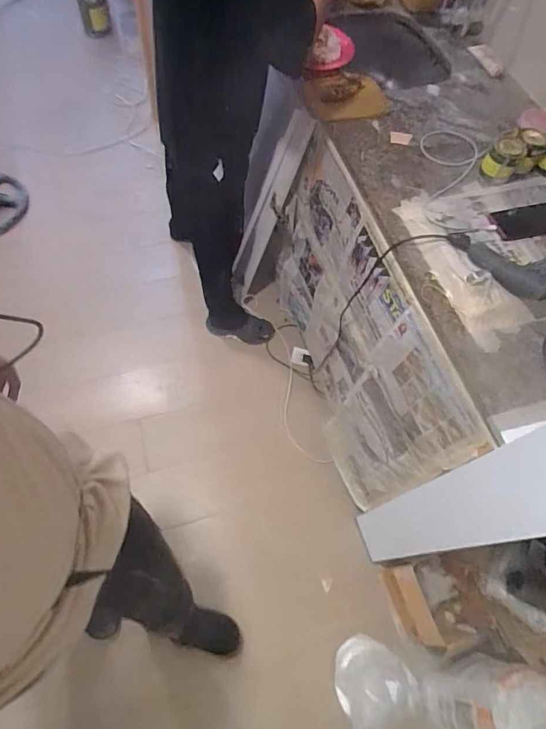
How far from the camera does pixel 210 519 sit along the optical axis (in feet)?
5.24

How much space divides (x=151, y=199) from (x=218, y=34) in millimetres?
1111

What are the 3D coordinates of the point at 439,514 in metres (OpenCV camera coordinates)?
(0.368, 0.331, 1.009)

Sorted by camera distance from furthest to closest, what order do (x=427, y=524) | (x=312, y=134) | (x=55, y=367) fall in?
(x=55, y=367) → (x=312, y=134) → (x=427, y=524)

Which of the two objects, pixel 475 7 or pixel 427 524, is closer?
pixel 427 524

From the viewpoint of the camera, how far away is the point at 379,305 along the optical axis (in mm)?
1122

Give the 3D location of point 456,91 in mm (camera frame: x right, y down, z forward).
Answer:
(521, -778, 1257)

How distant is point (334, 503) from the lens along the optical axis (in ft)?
5.28

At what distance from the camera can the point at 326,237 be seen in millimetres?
1332

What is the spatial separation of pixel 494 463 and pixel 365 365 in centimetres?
53.7

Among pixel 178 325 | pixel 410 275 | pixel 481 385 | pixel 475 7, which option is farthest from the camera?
pixel 178 325

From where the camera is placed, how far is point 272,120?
126.4cm

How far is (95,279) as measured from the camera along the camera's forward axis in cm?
192.9

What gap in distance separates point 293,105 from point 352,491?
1.23 metres

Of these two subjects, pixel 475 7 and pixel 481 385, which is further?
pixel 475 7

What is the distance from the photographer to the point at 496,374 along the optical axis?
83.4 cm

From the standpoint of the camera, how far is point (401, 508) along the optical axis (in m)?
1.18

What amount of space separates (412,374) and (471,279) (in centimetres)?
26.0

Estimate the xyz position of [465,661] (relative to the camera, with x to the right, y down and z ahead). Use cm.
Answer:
(56.9, 88.1, 136.6)

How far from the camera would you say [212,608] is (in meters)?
1.44

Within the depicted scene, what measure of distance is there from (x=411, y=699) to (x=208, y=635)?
2.075ft

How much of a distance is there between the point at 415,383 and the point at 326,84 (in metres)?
0.82

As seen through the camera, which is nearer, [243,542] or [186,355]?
[243,542]
